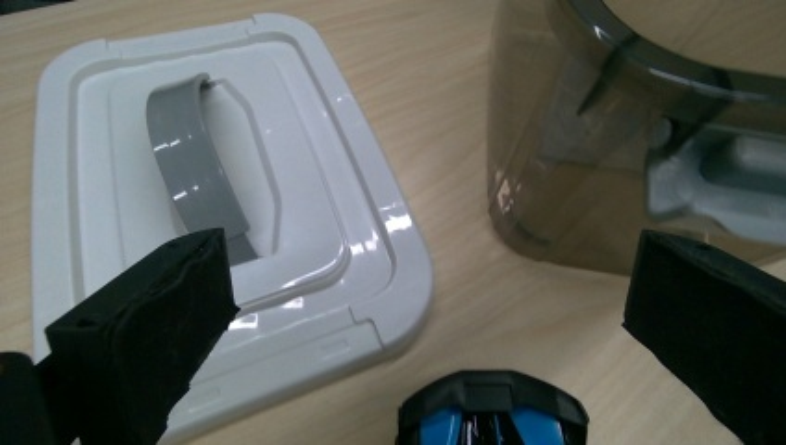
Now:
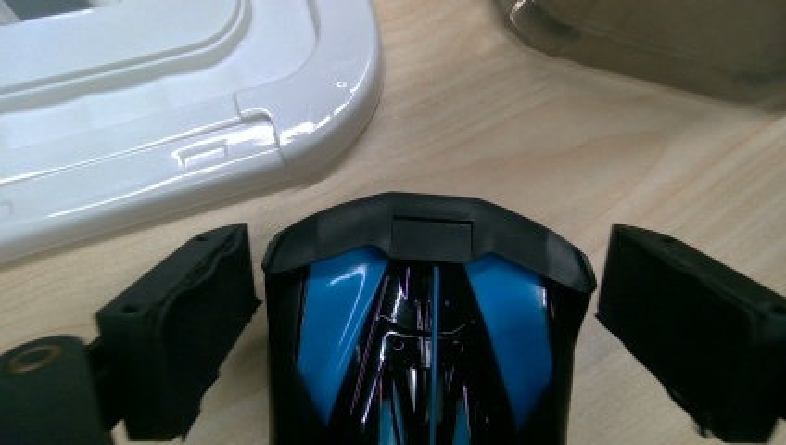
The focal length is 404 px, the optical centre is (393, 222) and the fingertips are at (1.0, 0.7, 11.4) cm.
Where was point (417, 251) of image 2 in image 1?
[480, 405]
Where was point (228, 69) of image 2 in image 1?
[340, 289]
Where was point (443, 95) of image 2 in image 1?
[473, 291]
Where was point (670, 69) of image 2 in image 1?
[612, 260]
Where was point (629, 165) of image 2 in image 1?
[599, 328]
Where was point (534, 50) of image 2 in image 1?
[526, 257]
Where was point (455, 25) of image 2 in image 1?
[473, 243]
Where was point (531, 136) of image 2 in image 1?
[532, 314]
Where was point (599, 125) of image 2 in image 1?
[575, 302]
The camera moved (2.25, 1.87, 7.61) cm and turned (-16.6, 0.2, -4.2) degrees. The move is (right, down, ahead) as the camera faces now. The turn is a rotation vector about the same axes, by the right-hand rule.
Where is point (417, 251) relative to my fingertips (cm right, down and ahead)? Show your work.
Match in image 1: (480, 405)
Lens distortion: small
Corrected for the turn = (480, 405) rotated by (16.6, -0.2, 4.2) degrees = (463, 282)
Parallax in x = 463 - 417 = 46 px
Pixels from centre = 463 - 393 = 70 px
Depth = (focal length · move right - pixels from centre · move ahead) / parallax = (404 · 2.25 - 70 · 7.61) / 46 = (909 - 532.7) / 46 = 376.3 / 46 = 8.2 cm
Right of the camera = (x - centre x) · depth / focal length = (417 - 393) · 8.2 / 404 = 0.5 cm
Down from the camera = (y - centre y) · depth / focal length = (251 - 222) · 8.2 / 404 = 0.6 cm
Offset = (right, down, depth) - fingertips = (0.5, 0.6, 8.2) - (1.0, 0.7, 11.4) = (-0.5, -0.1, -3.2) cm
If I closed now, would that point be between the fingertips? maybe
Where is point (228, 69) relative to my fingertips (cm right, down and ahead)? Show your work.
Match in image 1: (340, 289)
Lens distortion: small
Corrected for the turn = (340, 289) rotated by (16.6, -0.2, 4.2) degrees = (338, 167)
Parallax in x = 338 - 228 = 110 px
Pixels from centre = 338 - 393 = -55 px
Depth = (focal length · move right - pixels from centre · move ahead) / parallax = (404 · 2.25 - (-55) · 7.61) / 110 = (909 - (-418.55)) / 110 = 1327.55 / 110 = 12.1 cm
Right of the camera = (x - centre x) · depth / focal length = (228 - 393) · 12.1 / 404 = -4.9 cm
Down from the camera = (y - centre y) · depth / focal length = (69 - 222) · 12.1 / 404 = -4.6 cm
Offset = (right, down, depth) - fingertips = (-4.9, -4.6, 12.1) - (1.0, 0.7, 11.4) = (-5.9, -5.3, 0.7) cm
If I closed now, would that point be between the fingertips? no
